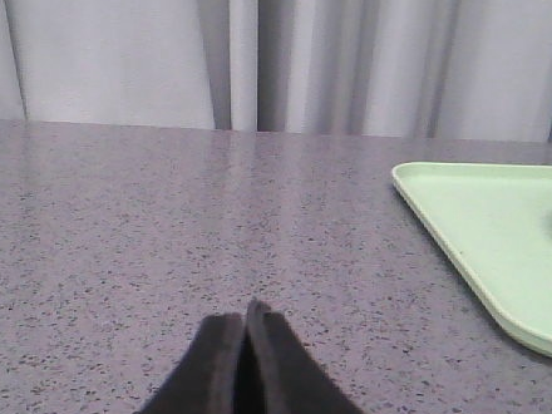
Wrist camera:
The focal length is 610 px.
depth reading for the point at [477, 223]: 43.0 centimetres
depth reading for the point at [85, 23]: 59.9 centimetres
depth reading for the point at [507, 346]: 29.2 centimetres
